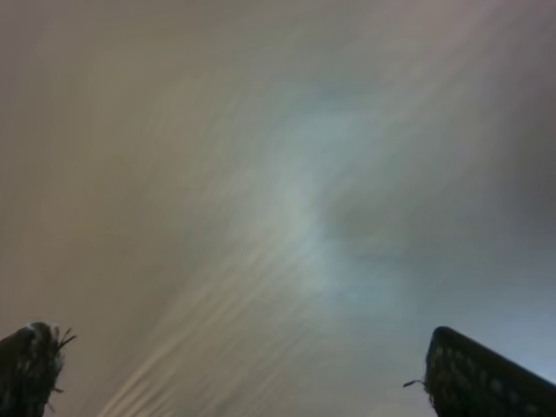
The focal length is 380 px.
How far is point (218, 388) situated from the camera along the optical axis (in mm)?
280

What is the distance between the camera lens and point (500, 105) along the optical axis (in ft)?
0.64

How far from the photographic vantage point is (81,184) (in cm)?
30.5

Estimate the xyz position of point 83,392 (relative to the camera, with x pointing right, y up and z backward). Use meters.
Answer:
(-0.181, -0.172, -0.336)

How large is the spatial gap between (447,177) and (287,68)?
11.2 centimetres

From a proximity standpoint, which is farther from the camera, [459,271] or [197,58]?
[197,58]

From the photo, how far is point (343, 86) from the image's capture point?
0.724ft

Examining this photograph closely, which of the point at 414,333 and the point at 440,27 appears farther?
the point at 414,333

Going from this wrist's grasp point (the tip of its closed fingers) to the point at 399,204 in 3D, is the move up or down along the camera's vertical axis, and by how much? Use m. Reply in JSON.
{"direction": "up", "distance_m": 0.037}

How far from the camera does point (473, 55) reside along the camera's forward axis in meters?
0.20

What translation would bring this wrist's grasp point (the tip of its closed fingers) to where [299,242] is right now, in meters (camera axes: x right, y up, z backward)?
(0.021, 0.013, -0.147)

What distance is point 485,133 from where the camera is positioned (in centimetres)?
19.9

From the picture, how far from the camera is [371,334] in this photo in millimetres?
233

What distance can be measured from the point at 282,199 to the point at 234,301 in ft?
0.27

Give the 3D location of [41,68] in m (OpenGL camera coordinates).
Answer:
(-0.204, 0.120, -0.305)

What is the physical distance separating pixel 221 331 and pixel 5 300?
25.7 centimetres

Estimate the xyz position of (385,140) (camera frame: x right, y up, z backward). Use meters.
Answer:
(0.060, 0.038, -0.216)

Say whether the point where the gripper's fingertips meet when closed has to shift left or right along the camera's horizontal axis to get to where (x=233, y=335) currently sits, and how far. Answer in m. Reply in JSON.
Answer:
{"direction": "left", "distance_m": 0.025}

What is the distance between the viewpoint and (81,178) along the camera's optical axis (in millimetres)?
304

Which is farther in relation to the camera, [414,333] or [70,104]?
[70,104]

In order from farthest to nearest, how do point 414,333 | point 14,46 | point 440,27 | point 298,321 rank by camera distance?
point 14,46 → point 298,321 → point 414,333 → point 440,27

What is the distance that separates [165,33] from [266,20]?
0.08 metres

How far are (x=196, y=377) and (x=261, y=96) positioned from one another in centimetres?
21.3

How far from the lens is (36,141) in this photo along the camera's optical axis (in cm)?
31.8

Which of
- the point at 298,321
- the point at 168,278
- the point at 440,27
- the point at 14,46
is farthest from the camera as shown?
the point at 14,46

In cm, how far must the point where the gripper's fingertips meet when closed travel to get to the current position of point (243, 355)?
18.8

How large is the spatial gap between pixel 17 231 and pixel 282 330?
0.28 meters
